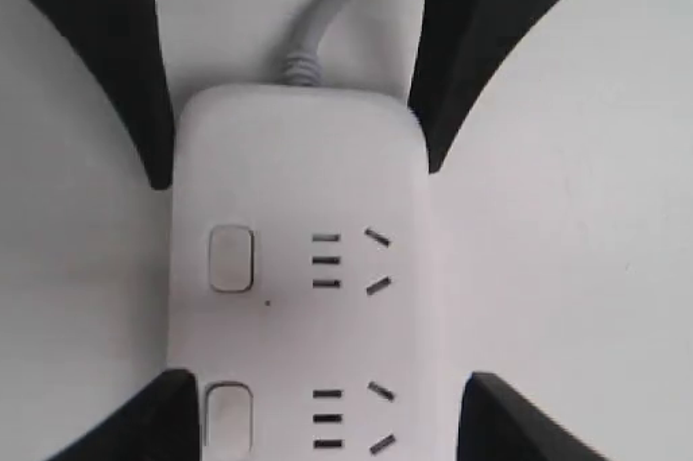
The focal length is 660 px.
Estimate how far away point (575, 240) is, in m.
0.22
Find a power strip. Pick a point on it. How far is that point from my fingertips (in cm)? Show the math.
Where the fingertips would meet: pixel (330, 454), depth: about 12.0 cm
Power strip: pixel (298, 332), depth: about 17.2 cm
Forward = object depth - fingertip depth = 17.2 - 12.0 = 5.2 cm
Right of the fingertips: about -0.8 cm
Down from the fingertips: about -1.7 cm
Total distance = sqrt(forward^2 + right^2 + down^2) = sqrt(5.2^2 + (-0.8)^2 + (-1.7)^2) = 5.5 cm
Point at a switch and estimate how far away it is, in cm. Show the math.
Position in the image: (232, 241)
Edges: (231, 225), (231, 291)
Apparent size = 291 - 225 = 66 px
True size: about 1.7 cm
Depth = focal length * true size / apparent size = 660 * 1.7 / 66 = 17.0 cm
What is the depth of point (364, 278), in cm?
17.7
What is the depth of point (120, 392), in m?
0.19
